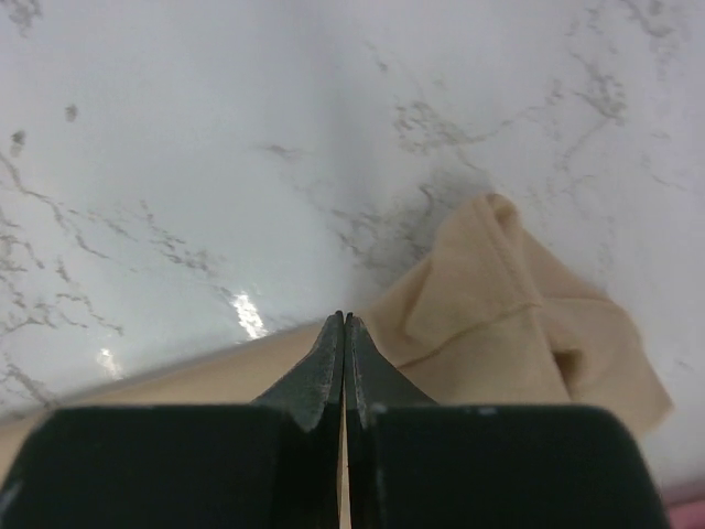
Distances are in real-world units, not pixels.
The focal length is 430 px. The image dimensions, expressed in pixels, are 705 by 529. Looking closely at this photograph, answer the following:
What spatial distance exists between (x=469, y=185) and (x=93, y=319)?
0.542ft

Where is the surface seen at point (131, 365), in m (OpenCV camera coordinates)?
(-0.095, 0.043, 0.185)

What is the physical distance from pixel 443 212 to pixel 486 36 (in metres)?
0.064

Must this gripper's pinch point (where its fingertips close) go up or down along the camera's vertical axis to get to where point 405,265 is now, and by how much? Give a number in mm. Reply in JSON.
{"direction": "up", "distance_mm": 21}

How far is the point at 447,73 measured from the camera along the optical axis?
156 millimetres

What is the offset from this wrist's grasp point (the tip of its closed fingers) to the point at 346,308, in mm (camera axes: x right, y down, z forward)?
(0, -3, 26)

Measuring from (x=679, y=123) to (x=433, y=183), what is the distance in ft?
0.298

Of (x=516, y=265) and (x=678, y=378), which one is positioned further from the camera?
(x=678, y=378)

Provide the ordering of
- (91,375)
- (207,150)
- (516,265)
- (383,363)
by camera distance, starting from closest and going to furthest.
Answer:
(383,363) < (516,265) < (207,150) < (91,375)

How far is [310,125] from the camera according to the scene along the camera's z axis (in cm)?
16.3

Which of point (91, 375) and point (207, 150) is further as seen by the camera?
point (91, 375)

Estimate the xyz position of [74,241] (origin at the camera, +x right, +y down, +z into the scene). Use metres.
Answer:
(-0.114, -0.010, 0.177)

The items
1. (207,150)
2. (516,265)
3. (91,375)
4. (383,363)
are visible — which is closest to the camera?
(383,363)

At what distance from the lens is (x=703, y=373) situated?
6.75 inches

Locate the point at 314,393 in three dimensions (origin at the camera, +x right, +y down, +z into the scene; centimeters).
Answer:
(-0.7, 2.5, 8.3)

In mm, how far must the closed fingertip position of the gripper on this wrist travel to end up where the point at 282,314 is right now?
38

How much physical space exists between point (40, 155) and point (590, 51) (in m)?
0.214

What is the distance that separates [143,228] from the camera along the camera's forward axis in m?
0.174

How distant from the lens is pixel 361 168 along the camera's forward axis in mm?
165

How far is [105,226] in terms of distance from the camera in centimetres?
17.5

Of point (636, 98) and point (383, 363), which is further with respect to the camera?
point (636, 98)

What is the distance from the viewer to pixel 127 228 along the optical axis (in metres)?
0.174

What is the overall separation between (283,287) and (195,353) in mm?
49

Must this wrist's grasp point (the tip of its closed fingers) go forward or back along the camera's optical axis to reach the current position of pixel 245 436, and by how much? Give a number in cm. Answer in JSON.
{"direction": "back", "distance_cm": 11.6}

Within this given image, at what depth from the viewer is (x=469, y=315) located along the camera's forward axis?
0.147m

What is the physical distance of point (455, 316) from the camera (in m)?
0.149
